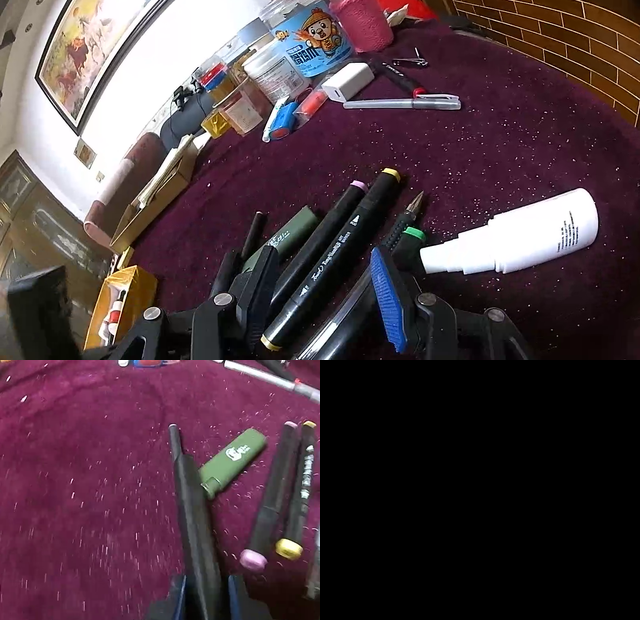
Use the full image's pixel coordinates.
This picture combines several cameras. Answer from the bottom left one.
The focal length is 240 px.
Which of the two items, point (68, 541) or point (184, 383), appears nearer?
point (68, 541)

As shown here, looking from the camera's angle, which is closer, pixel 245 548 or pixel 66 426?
pixel 245 548

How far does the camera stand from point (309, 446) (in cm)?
17.9

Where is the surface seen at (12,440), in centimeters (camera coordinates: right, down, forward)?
(-15.0, -5.2, 21.1)

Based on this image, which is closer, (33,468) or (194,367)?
(33,468)

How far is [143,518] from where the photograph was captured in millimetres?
157

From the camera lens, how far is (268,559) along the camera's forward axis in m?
0.136

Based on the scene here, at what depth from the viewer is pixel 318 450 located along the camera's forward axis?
199 mm

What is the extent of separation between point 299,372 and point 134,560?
1.163ft

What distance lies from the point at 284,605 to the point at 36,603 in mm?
149

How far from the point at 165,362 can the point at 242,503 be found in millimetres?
225

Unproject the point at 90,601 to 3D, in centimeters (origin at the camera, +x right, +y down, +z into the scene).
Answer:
(-4.1, 6.1, 12.5)

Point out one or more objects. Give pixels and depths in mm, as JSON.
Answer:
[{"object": "pink-capped marker", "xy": [270, 500], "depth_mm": 144}, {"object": "green lighter", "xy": [233, 462], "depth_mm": 166}, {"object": "yellow-capped marker", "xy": [300, 492], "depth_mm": 150}]

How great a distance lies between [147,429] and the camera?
0.210 metres

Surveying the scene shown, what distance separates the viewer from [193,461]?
165mm

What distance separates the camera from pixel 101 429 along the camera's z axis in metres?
0.211

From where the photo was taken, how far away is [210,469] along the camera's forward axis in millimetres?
163

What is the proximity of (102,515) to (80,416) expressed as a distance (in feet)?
0.389
